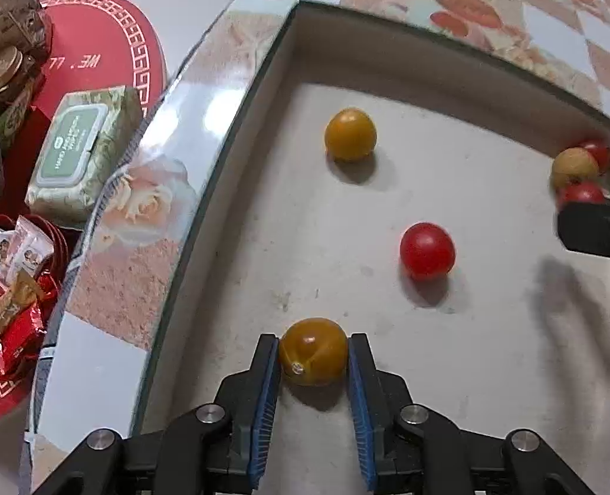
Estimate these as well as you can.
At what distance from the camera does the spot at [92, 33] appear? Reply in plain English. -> In camera coordinates, the spot at [92, 33] has a depth of 42.8 cm.
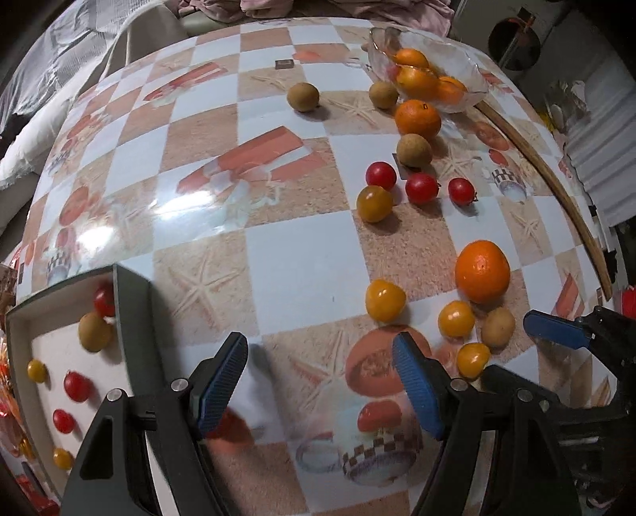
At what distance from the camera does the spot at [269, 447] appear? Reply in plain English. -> In camera coordinates, the spot at [269, 447] has a depth of 11.2 cm.
